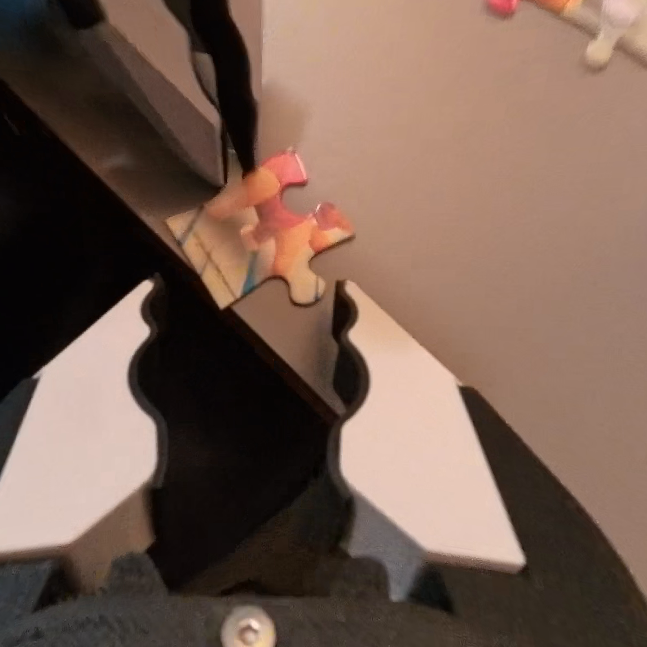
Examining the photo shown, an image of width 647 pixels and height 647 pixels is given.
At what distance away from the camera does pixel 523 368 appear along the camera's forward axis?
18.0cm

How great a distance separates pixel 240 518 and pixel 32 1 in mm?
221

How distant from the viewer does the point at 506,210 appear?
0.191 m

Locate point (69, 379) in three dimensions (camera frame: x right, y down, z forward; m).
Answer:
(-0.052, 0.011, 0.084)

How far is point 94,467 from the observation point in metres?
0.068

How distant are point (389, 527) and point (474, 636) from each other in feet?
0.056

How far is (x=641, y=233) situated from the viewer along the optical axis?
0.201m

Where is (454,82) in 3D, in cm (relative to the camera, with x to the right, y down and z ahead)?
(5.1, -9.9, 19.8)

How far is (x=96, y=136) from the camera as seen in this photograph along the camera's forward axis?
16.2 centimetres

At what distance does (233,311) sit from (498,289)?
0.328 ft

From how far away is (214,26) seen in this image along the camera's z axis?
13.9 cm

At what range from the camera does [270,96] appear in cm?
18.0

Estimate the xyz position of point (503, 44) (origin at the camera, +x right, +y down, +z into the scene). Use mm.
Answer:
(72, -118, 206)

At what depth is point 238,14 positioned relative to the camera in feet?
0.450

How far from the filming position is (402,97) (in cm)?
19.2

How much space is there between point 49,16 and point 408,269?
0.176 metres
